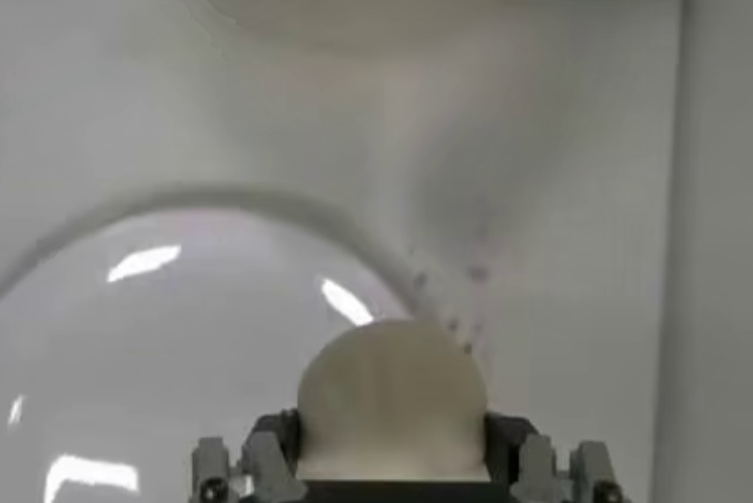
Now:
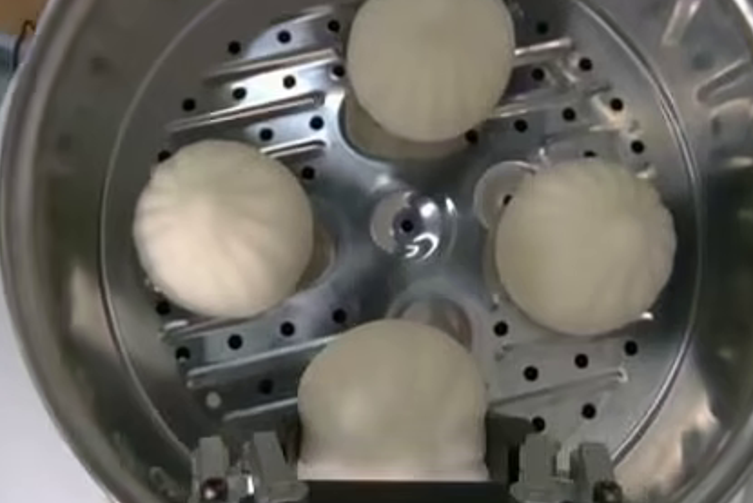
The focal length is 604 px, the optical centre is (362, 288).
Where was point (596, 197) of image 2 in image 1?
out of view
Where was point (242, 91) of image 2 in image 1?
out of view
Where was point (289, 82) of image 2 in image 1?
out of view
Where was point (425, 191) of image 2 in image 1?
out of view
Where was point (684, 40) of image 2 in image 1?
out of view
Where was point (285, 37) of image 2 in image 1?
out of view
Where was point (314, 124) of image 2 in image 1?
out of view
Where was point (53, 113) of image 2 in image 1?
out of view
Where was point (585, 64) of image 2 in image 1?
out of view
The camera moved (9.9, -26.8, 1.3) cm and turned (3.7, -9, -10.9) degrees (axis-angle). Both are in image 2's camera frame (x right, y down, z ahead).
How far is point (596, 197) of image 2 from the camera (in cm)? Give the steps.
In image 1: out of view, so can't triangulate
Depth by eye ≈ 23.9 cm
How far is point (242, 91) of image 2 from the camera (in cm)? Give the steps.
In image 1: out of view, so can't triangulate
Depth by eye ≈ 28.6 cm
